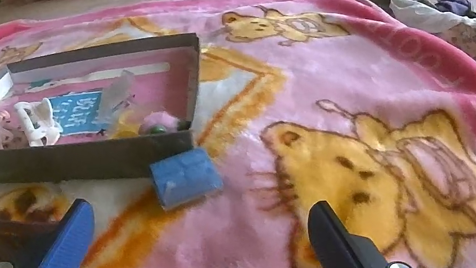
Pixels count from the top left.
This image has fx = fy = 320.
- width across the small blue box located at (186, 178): 42 millimetres
